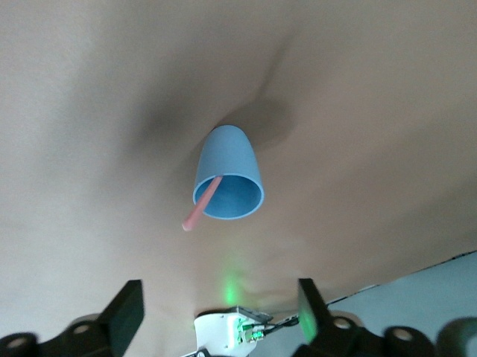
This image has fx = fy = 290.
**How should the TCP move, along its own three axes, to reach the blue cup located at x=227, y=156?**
left by 1 millimetre, up by 67 millimetres, forward by 159 millimetres

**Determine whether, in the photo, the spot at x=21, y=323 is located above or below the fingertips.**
below

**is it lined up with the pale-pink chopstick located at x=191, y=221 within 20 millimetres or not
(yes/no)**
no

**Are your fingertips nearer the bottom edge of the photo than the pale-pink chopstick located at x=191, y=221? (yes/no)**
yes

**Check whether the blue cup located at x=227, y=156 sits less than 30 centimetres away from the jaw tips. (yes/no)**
yes

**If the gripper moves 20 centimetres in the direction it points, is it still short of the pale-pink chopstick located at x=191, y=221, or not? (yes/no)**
no

